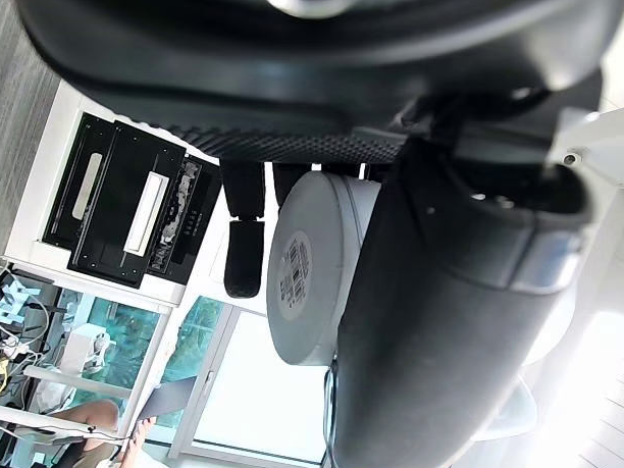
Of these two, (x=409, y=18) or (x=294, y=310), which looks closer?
(x=409, y=18)

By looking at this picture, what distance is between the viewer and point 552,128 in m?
0.046

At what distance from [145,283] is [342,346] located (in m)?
1.505

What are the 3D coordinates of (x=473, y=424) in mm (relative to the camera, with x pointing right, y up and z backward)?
(32, -37, -57)

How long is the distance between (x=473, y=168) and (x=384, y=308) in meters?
0.027

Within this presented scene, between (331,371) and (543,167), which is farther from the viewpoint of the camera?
(331,371)

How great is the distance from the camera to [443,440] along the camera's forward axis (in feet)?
0.194

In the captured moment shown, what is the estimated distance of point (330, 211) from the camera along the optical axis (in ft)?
0.303

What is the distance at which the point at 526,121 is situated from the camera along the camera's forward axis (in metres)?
0.046

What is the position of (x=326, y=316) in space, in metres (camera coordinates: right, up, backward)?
(0.004, -0.023, -0.085)

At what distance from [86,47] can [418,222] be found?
0.052 m

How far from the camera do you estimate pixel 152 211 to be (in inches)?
41.56

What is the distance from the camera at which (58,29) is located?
0.040 m

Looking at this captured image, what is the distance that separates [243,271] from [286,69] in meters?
0.115

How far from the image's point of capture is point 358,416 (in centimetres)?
6.1

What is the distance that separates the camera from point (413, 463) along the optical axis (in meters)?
0.063

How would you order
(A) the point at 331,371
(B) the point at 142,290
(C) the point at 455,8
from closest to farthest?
(C) the point at 455,8 → (A) the point at 331,371 → (B) the point at 142,290

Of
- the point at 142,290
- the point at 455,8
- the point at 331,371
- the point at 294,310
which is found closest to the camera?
the point at 455,8

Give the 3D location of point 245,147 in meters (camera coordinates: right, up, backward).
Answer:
(-0.018, 0.023, -0.083)

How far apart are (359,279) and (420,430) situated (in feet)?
0.104

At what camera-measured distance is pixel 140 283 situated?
1068 millimetres

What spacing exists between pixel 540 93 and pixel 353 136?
0.034 m
